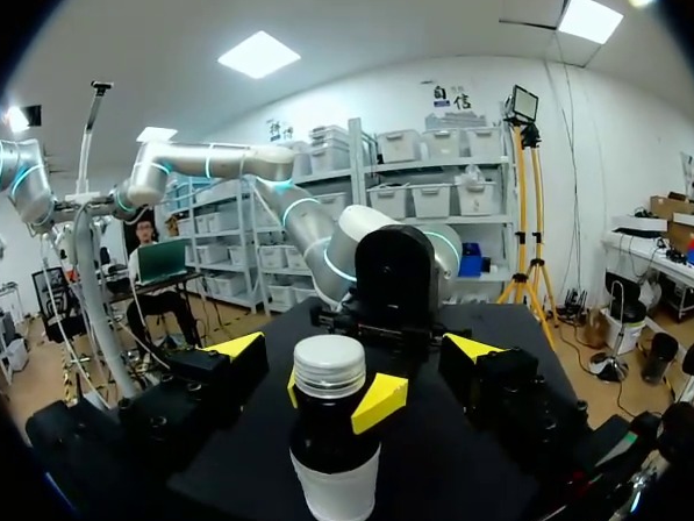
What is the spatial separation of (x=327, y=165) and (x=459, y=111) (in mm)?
1365

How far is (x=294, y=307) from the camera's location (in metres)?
0.738

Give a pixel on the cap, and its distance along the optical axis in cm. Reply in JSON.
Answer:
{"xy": [328, 368], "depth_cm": 11.4}

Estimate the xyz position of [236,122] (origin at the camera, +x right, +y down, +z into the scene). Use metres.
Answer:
(-1.658, -2.020, 2.951)

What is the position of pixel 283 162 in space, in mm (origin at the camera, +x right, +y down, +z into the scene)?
(-169, -256, 592)

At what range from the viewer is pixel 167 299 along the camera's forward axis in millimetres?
1642

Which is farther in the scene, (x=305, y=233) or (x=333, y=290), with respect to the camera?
(x=305, y=233)

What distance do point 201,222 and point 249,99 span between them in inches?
67.98

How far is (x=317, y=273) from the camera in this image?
42.0 cm

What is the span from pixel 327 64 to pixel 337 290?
101.94 inches

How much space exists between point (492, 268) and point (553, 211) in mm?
898

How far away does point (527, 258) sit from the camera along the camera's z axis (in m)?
1.745

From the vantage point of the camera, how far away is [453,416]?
26.1 cm

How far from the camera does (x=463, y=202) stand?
1509 mm

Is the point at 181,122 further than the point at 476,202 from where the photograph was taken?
Yes

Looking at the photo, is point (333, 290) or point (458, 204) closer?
point (333, 290)

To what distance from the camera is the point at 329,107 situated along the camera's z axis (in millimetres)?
2358

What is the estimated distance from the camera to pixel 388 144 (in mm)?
1636
